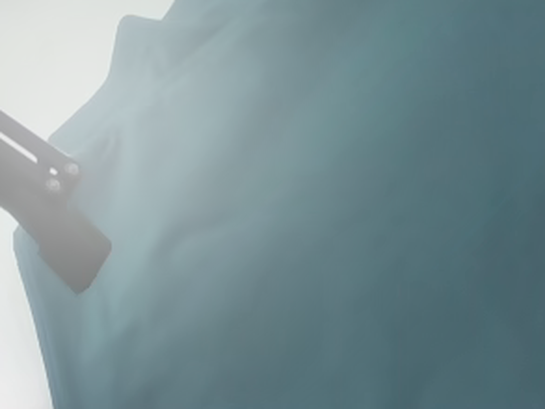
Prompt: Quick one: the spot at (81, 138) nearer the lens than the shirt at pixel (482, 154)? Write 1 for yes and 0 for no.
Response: 0

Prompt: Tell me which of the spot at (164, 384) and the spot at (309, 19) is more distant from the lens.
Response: The spot at (309, 19).

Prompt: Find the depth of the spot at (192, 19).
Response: 21.2 in.

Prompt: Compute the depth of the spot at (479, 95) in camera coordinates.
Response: 16.5 in.

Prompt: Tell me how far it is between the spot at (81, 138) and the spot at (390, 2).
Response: 6.2 in.

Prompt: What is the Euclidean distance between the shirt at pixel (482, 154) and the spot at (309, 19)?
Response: 4.6 in.

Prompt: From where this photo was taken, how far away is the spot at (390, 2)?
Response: 18.5 in.

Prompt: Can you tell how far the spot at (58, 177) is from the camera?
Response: 13.5 in.

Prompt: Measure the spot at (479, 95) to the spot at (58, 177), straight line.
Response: 6.5 in.

